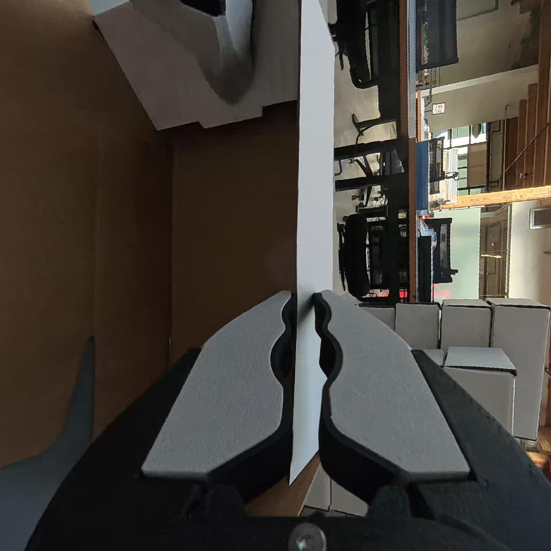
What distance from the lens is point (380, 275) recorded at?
226.2 centimetres

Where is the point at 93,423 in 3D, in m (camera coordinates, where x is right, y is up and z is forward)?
(-0.085, -0.071, 0.159)

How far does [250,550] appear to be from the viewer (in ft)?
0.147

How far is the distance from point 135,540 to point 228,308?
0.449 feet

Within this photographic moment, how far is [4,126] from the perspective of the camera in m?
0.141

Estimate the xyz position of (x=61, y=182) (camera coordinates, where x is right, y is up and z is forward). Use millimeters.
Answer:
(-90, 38, 158)

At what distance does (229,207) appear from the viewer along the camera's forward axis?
0.614 ft

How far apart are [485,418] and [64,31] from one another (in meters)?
0.217

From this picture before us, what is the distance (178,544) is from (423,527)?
0.038m

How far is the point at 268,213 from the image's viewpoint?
171 mm

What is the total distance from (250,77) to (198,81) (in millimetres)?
33

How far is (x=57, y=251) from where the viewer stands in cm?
15.3

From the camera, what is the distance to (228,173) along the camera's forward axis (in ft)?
0.618

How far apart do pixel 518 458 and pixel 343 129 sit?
13.033 ft

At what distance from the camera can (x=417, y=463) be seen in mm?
58

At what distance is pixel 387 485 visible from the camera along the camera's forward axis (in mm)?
58

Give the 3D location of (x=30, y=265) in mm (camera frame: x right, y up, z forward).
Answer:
(-96, 3, 142)

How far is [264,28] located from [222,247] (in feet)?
0.318
